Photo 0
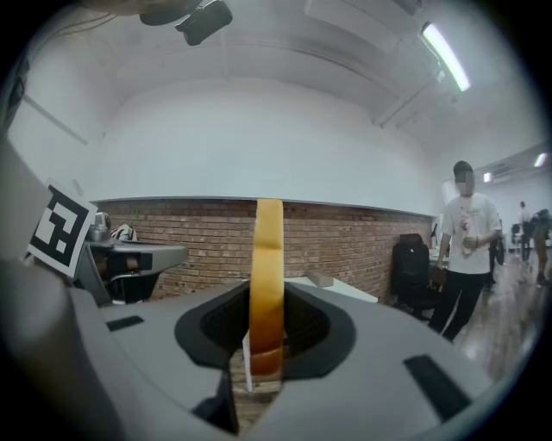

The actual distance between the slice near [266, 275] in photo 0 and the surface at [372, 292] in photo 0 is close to 1.80 m.
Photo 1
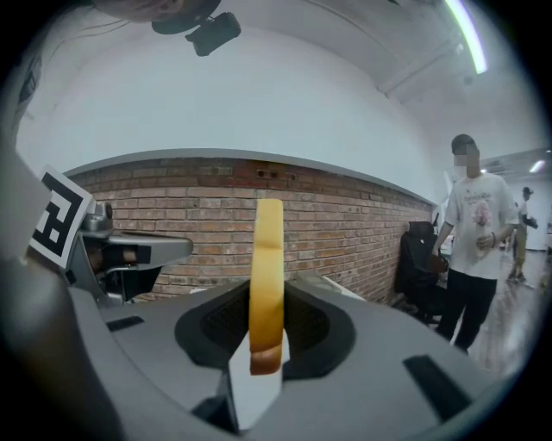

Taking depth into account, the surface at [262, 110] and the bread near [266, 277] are 0.74 m apart.
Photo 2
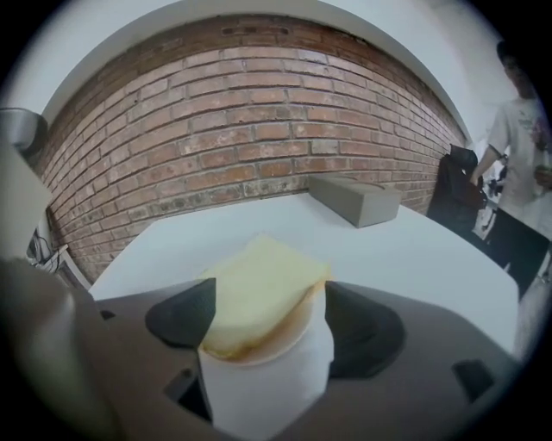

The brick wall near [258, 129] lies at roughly 0.34 m from the camera.
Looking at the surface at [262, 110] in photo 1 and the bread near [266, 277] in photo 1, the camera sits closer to the bread near [266, 277] in photo 1.
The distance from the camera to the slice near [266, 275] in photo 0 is 0.09 m.
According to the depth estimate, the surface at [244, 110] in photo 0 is 1.06 m from the camera.
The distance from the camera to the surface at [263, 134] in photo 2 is 0.35 m.
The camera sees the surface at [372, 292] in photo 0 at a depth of 1.20 m.
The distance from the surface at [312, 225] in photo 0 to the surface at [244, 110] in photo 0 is 1.31 m.
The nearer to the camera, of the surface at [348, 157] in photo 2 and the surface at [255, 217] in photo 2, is the surface at [255, 217] in photo 2.
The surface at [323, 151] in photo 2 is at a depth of 0.40 m.
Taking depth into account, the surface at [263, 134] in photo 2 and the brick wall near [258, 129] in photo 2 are 0.02 m apart.
